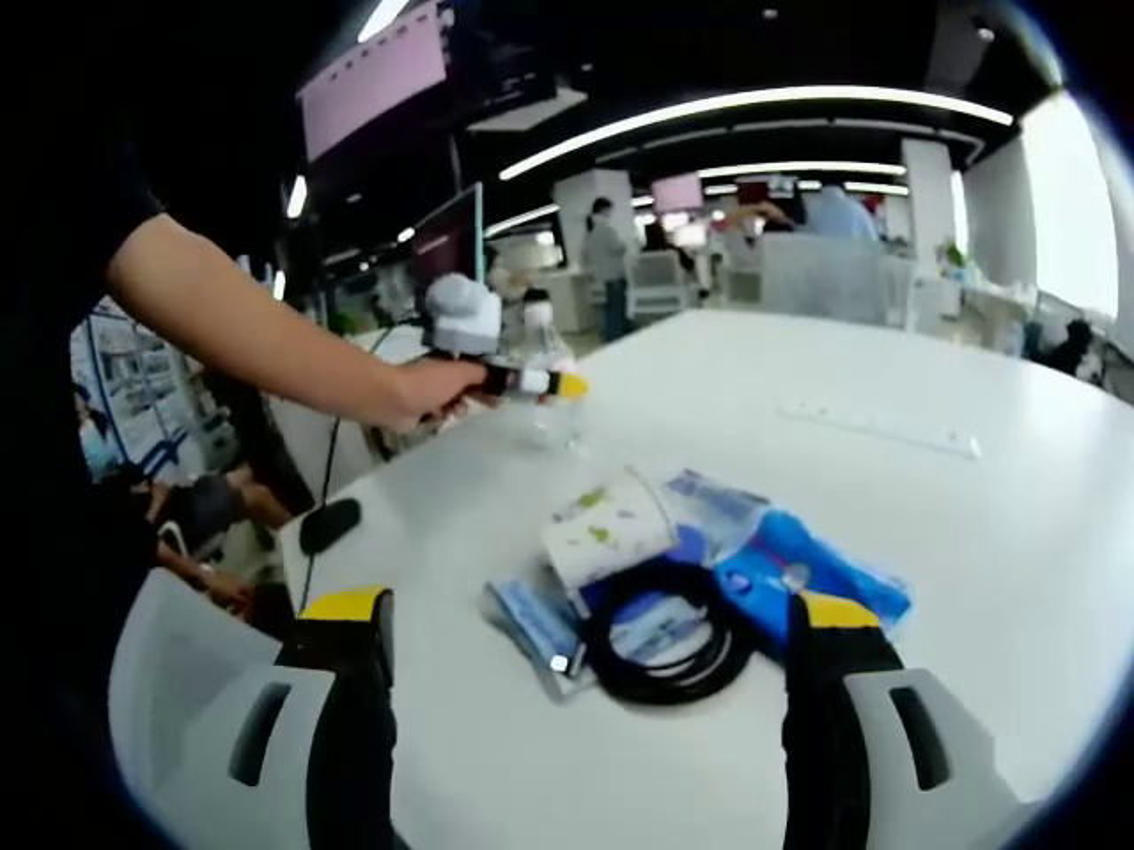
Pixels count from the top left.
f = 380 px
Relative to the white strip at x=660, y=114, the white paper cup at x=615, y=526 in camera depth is closer.
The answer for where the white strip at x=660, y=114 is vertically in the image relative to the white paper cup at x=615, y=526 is up.
